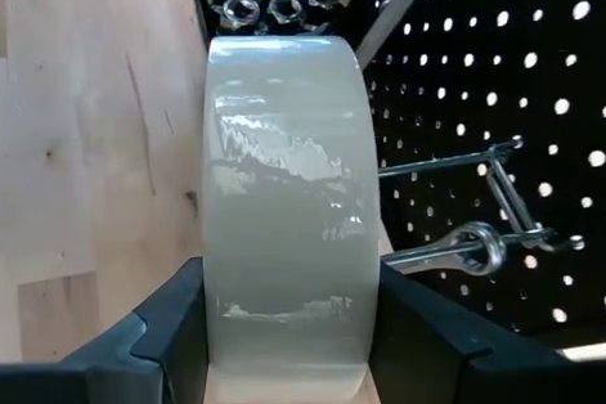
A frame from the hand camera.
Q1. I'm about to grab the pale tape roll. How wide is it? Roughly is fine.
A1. 4 centimetres

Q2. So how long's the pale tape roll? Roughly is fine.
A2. 9 centimetres

